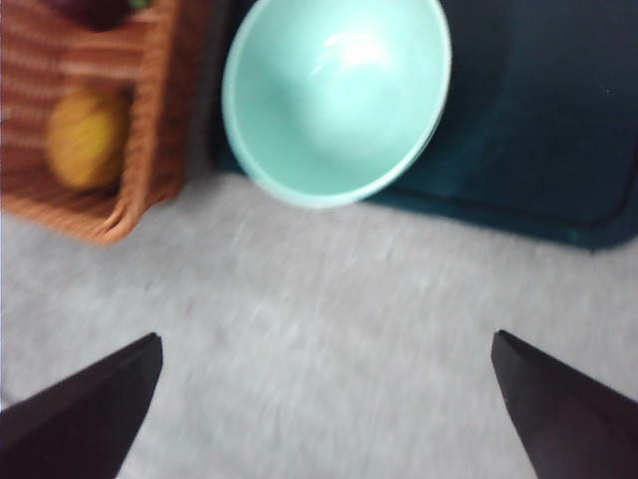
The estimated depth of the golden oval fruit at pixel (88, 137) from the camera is 30.6 centimeters.
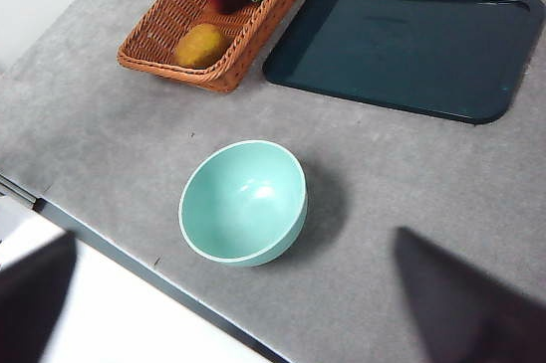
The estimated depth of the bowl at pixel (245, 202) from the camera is 44.8 centimeters.
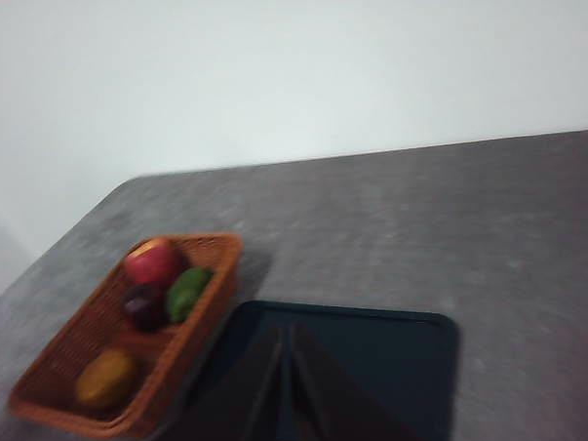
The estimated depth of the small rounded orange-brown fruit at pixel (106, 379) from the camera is 47.8 centimeters.
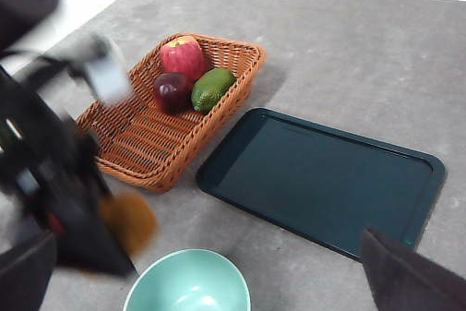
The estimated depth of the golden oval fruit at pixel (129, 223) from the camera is 30.1 centimeters.
